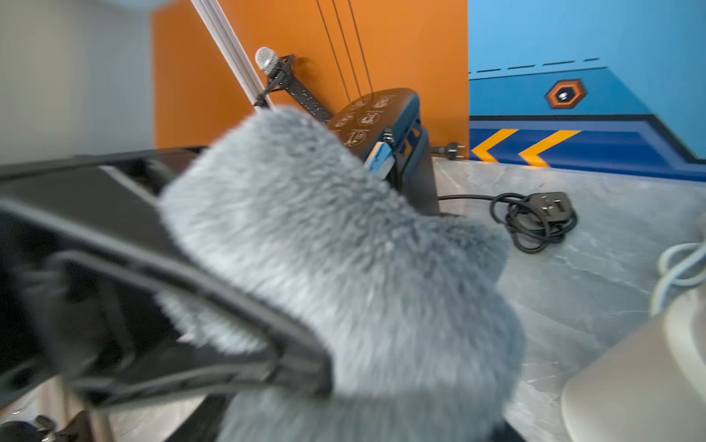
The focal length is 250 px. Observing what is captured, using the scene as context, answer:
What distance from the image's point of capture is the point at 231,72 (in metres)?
0.74

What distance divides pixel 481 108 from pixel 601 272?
29.9 centimetres

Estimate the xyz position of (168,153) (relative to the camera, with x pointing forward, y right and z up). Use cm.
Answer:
(9.2, -6.6, 2.2)

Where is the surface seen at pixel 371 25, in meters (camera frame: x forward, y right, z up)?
(0.466, 0.049, 0.333)

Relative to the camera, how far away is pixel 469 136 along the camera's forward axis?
506 mm

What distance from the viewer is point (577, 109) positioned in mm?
381

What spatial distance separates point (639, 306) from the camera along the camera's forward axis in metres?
0.28

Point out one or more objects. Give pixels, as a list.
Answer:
- black cord [534,222]

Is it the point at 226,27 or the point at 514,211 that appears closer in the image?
the point at 514,211

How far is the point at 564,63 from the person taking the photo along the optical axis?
0.35m

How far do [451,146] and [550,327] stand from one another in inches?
13.67

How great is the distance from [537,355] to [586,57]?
1.213ft

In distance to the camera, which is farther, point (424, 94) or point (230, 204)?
point (424, 94)

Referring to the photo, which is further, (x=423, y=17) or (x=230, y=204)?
(x=423, y=17)

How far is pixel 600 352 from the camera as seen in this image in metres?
0.27

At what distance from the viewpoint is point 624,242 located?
322 mm

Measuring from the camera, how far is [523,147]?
46.2 cm

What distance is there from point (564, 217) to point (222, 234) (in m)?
0.44
